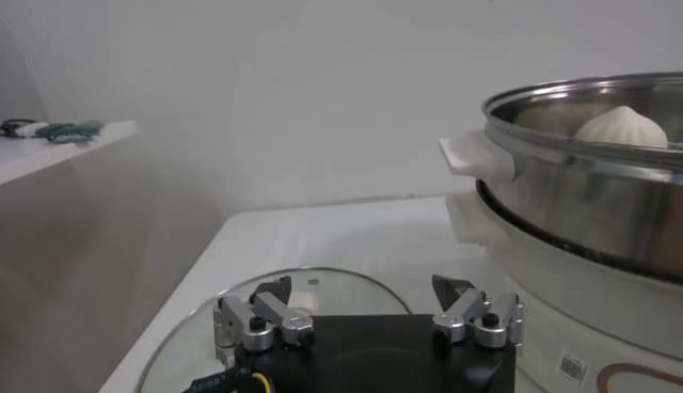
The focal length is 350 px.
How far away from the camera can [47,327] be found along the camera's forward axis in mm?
855

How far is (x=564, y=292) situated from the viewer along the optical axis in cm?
24.1

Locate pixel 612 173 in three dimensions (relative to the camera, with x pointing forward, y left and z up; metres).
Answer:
(0.191, -0.147, 0.014)

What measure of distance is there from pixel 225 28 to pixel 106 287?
2.105ft

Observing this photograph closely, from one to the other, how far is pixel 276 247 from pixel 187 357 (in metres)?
0.219

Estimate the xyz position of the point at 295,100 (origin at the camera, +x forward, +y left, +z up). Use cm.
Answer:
(61.6, 8.8, 17.3)

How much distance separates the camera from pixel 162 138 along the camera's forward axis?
653 mm

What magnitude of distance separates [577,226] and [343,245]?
367mm

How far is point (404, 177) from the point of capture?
2.191 ft

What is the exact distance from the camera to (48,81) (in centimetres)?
61.8

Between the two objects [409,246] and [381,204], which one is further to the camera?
[381,204]

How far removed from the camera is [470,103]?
0.604 meters

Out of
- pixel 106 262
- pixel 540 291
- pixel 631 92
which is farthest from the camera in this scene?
pixel 106 262

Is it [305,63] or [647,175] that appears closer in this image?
[647,175]

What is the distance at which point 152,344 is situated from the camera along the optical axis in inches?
15.73

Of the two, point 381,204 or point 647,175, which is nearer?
point 647,175

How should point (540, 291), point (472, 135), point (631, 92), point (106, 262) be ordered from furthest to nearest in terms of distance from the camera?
point (106, 262) > point (631, 92) > point (472, 135) > point (540, 291)

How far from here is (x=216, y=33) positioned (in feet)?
1.887

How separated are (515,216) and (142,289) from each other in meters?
0.824

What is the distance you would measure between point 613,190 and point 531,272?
0.300 ft

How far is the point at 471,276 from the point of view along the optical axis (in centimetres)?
44.8

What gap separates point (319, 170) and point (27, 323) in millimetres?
833

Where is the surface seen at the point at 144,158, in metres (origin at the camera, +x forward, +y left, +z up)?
(0.670, 0.385, 0.079)
